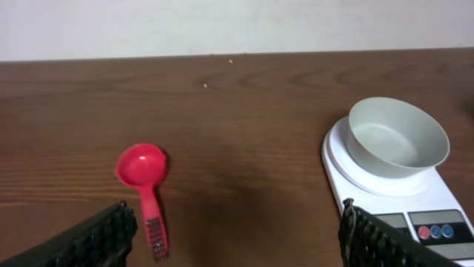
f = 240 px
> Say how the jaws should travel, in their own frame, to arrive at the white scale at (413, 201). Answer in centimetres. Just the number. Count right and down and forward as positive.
(+22.4, +14.0, +16.6)
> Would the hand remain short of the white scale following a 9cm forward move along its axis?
Yes
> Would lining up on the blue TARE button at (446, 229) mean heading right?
Yes
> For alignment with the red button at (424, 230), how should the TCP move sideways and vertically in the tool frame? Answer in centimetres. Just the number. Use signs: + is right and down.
(+22.2, +15.7)
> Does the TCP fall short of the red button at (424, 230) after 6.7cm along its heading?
Yes
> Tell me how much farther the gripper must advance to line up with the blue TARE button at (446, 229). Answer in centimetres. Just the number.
13.7
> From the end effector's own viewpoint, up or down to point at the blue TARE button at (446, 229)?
down
